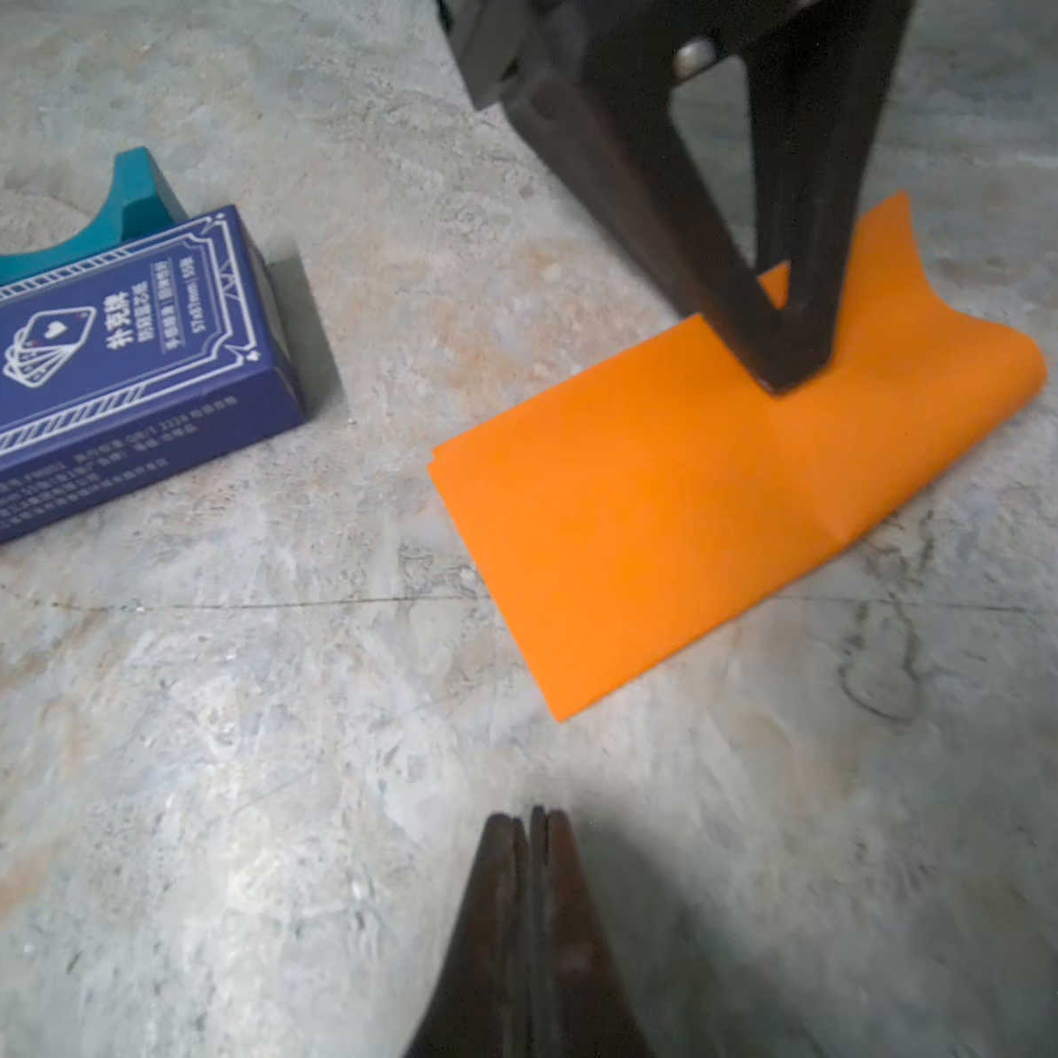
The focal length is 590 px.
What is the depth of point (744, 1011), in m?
0.087
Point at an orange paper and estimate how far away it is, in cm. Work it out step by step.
Location: (658, 490)
Edge pixels: (490, 589), (979, 320)
Size in pixels = √((979 - 490)² + (589 - 320)²) = 558 px
Physical size ≈ 12.2 cm
Depth = focal length × physical size / size in pixels = 590 × 12.2 / 558 = 12.9 cm
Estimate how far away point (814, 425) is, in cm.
12.7
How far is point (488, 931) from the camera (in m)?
0.070
